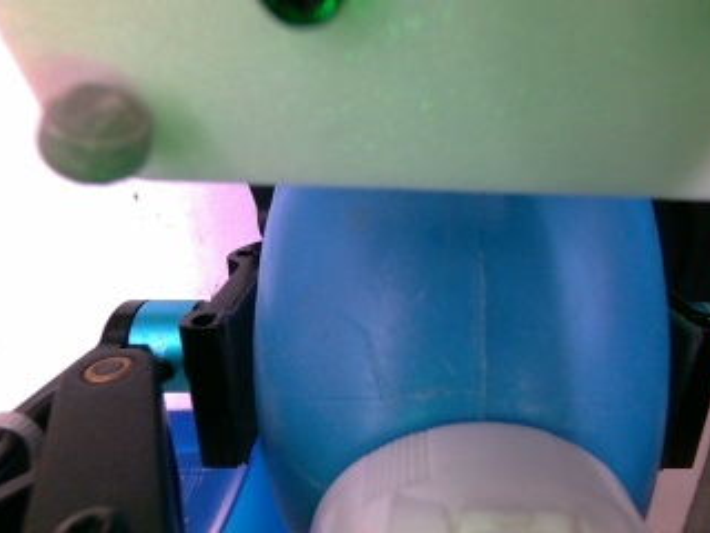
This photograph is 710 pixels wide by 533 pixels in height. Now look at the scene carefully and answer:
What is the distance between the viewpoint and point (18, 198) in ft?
0.947

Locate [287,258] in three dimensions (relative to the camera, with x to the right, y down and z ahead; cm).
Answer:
(-1.0, -0.1, 7.1)

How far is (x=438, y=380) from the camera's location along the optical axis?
62 millimetres

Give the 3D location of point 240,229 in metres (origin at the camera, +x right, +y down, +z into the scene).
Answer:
(-0.067, -0.022, 0.291)

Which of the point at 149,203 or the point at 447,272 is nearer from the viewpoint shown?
the point at 447,272

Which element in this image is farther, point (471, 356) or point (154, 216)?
point (154, 216)

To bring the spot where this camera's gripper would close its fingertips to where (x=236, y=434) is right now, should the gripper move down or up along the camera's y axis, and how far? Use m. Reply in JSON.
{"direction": "down", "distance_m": 0.021}

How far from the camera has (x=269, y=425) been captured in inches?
2.82

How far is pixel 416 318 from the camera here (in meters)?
0.064

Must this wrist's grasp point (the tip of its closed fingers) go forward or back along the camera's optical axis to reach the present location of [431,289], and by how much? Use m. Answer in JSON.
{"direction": "back", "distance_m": 0.048}

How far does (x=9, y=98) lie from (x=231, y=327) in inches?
10.58

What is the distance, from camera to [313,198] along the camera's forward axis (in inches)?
2.82

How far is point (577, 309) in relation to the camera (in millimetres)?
63

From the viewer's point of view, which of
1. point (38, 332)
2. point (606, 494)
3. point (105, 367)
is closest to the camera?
point (606, 494)

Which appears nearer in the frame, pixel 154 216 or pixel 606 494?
pixel 606 494

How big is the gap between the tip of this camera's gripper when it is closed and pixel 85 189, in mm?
249

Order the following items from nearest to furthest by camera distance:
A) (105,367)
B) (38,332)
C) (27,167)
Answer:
1. (105,367)
2. (27,167)
3. (38,332)

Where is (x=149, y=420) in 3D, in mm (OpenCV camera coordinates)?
(-26, 19, 62)

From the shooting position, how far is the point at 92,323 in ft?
1.032

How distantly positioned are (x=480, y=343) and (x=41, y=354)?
34.4 cm

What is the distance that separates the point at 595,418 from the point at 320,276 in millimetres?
42

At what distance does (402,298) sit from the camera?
0.065m

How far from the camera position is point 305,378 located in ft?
0.219

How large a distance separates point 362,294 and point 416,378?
0.52 inches

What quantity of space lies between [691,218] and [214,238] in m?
0.324

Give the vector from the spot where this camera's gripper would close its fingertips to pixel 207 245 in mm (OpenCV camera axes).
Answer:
(-105, -20, 183)
